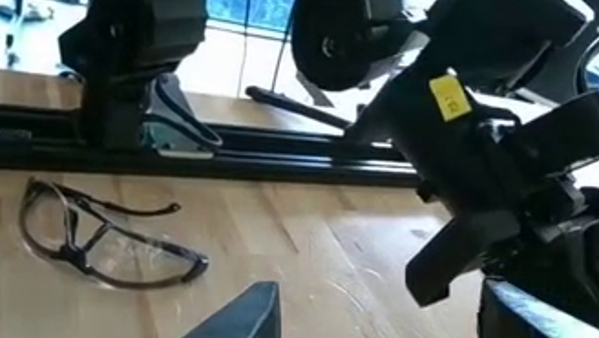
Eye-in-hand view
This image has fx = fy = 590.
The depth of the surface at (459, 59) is 33.1 centimeters.
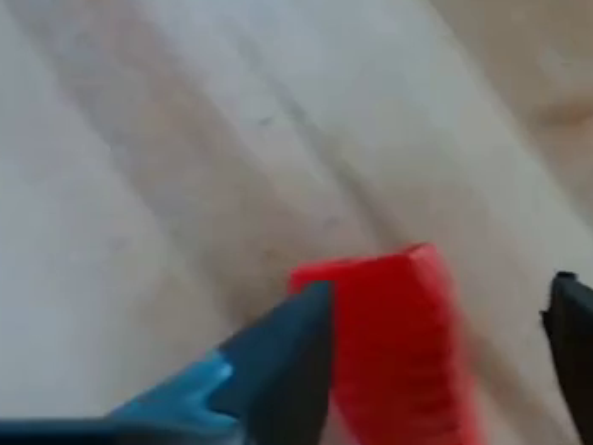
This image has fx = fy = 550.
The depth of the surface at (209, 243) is 14.4 centimeters.
